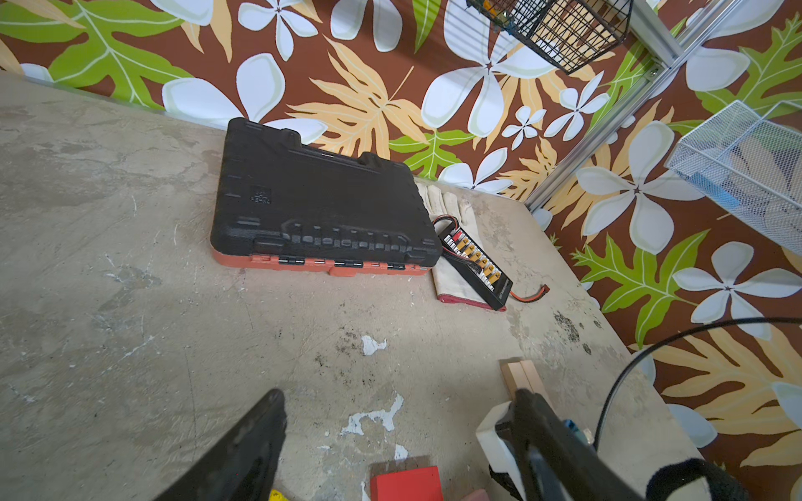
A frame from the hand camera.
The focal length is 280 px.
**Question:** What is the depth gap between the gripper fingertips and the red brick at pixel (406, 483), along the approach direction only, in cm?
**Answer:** 6.5 centimetres

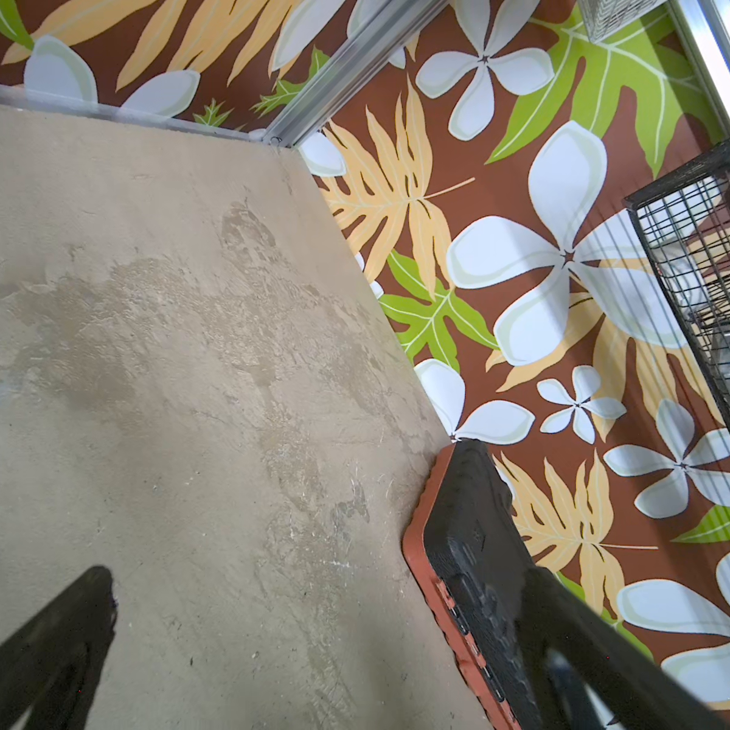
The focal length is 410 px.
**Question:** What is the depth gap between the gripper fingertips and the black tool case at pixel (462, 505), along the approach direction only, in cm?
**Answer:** 23.1 centimetres

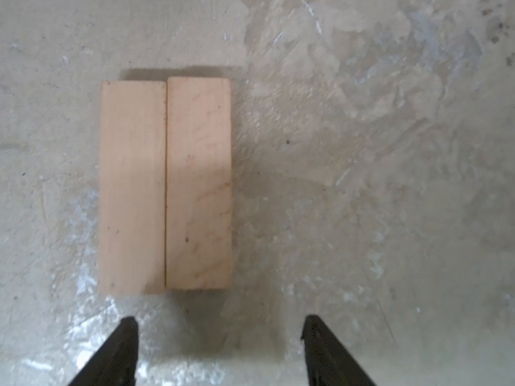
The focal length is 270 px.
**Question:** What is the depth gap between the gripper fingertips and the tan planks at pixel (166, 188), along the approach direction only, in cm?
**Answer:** 2.9 centimetres

